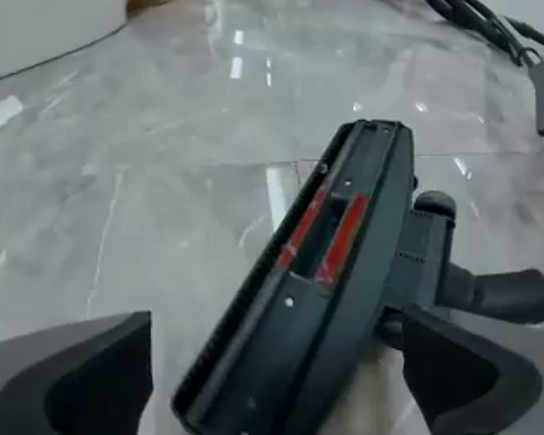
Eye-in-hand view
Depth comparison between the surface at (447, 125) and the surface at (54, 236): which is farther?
The surface at (447, 125)
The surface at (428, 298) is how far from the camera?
Around 119 millimetres
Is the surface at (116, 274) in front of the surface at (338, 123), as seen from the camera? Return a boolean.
True
